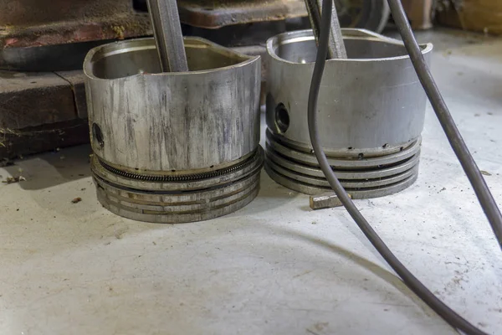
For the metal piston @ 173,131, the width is 12.8 cm.
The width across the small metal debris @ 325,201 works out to 0.9 cm.
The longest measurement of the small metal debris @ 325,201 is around 2.6 cm.
